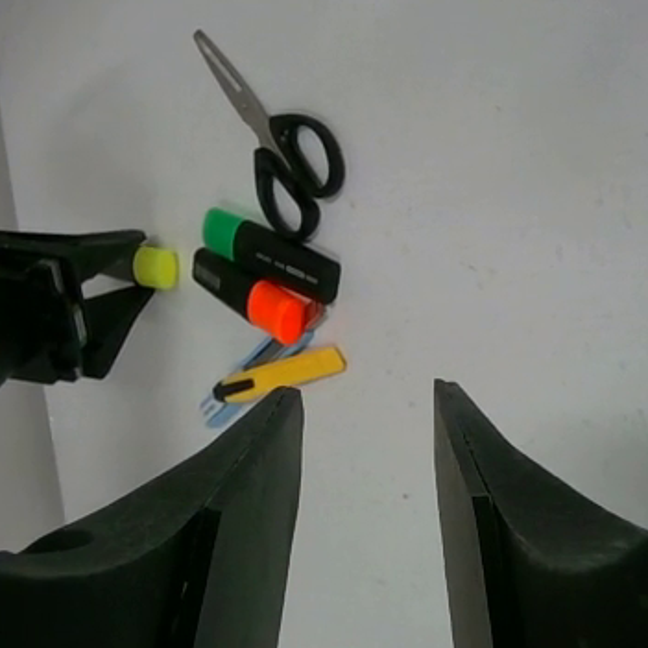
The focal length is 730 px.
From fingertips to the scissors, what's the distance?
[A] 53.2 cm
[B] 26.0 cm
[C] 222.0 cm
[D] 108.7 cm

[B] 26.0 cm

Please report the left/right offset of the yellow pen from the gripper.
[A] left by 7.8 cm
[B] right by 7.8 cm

[A] left by 7.8 cm

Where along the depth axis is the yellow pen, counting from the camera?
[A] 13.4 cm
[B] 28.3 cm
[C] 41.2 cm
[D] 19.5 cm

[C] 41.2 cm

